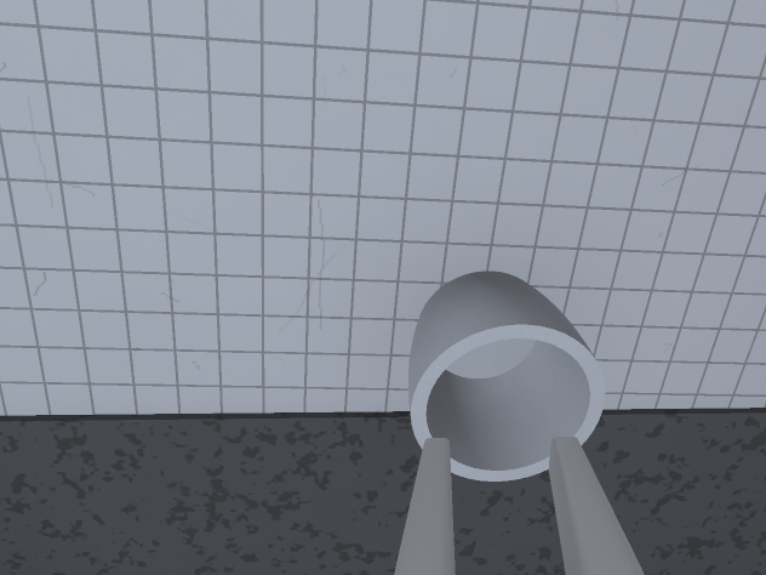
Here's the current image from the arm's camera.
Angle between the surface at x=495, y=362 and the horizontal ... 0°
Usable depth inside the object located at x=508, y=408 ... 3 centimeters
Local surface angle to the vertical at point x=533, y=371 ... 13°
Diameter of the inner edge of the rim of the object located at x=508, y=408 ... 4 centimeters
